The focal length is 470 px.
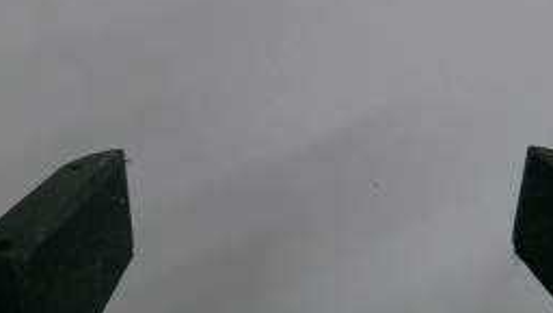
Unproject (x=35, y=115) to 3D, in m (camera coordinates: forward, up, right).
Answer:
(0.167, 0.015, -0.087)

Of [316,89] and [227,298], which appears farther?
[316,89]

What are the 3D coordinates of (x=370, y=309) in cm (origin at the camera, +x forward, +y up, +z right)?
(14.6, -4.7, 2.9)

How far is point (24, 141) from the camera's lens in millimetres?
164

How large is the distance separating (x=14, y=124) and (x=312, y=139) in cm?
10.6

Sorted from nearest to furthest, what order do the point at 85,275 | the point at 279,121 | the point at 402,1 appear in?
the point at 85,275 < the point at 279,121 < the point at 402,1

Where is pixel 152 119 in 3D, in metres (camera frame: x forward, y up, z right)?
(0.168, 0.013, -0.045)

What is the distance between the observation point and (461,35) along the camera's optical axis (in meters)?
0.185

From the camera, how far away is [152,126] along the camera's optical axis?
16.7cm

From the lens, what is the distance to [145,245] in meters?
0.151

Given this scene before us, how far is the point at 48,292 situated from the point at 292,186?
0.100 m

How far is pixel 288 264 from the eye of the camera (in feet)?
0.493

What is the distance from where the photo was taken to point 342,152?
16.5 cm

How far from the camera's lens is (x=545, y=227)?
0.089 metres

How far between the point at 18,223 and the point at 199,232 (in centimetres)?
8.6

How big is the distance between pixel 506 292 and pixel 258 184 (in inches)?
3.41

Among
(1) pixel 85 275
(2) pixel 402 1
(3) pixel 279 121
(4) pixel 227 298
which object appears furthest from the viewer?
(2) pixel 402 1

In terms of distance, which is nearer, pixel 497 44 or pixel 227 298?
pixel 227 298

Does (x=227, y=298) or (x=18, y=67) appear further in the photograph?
(x=18, y=67)

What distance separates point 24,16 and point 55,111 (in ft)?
0.154

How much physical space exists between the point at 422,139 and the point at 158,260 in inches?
3.91

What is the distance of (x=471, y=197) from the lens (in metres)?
0.160

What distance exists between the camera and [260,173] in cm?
16.1
